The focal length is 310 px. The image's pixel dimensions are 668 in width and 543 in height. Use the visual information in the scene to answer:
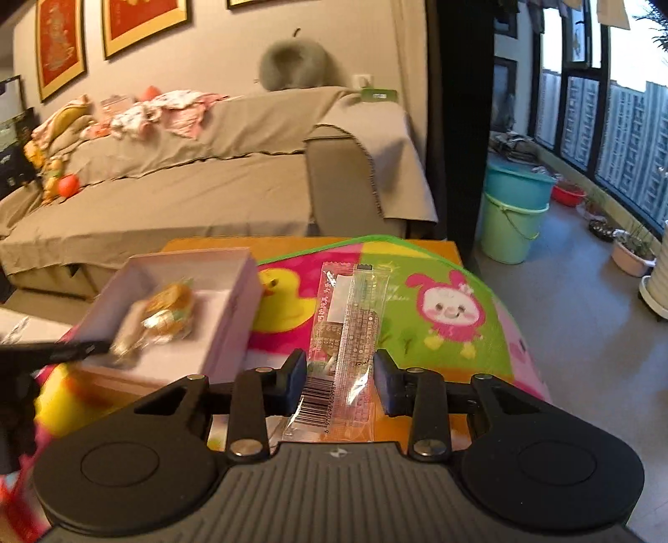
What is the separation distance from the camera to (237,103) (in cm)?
123.5

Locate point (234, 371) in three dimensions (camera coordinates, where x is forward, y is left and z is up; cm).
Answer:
(29.8, 10.6, -9.1)

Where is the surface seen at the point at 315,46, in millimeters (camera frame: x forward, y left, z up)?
(1278, 117, 1216)

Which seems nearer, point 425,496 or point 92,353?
point 425,496

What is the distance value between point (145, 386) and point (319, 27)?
174.1 centimetres

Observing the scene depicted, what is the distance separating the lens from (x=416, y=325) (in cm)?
34.3

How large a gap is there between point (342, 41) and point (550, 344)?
1732mm

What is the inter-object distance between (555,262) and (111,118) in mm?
2678

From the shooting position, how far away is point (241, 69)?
4.465 feet

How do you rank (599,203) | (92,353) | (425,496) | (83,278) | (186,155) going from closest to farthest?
(425,496), (92,353), (83,278), (186,155), (599,203)

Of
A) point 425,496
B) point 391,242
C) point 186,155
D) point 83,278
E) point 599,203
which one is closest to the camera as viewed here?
point 425,496

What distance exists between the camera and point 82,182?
1.456 meters

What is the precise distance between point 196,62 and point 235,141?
0.651 m

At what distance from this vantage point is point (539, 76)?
2.604 m

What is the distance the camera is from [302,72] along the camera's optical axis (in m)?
1.322

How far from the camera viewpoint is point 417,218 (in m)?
0.704

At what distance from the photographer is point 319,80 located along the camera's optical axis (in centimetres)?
136.5

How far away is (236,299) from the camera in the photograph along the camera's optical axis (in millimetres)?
324

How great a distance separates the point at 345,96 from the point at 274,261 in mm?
996

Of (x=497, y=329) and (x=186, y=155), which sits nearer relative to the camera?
(x=497, y=329)

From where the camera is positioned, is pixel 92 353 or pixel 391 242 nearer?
pixel 92 353

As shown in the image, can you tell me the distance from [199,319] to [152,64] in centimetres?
186.1

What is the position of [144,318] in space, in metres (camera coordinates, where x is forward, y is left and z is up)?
(0.344, 0.248, -0.047)
